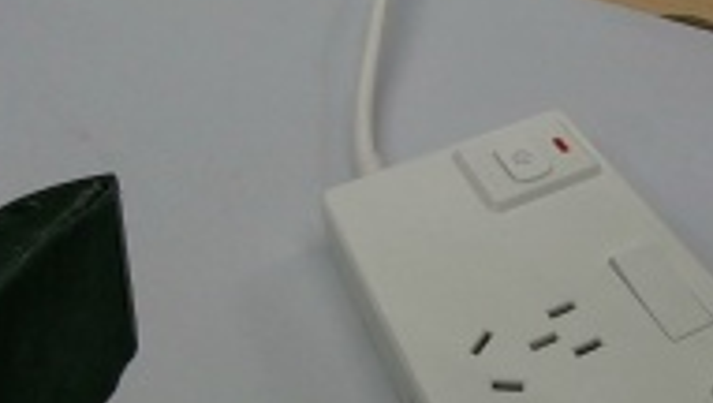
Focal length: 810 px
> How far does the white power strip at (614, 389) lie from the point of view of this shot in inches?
Its depth is about 7.6 in.
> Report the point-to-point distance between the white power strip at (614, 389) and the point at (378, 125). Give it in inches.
Somewhere around 5.6 in.
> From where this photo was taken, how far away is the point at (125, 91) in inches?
Its depth is about 13.1 in.
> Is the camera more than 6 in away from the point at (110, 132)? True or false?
True
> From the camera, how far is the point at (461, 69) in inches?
Maybe 12.6 in.
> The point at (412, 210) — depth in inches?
I'd estimate 9.5 in.
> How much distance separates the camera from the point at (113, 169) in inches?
Its depth is about 11.9 in.
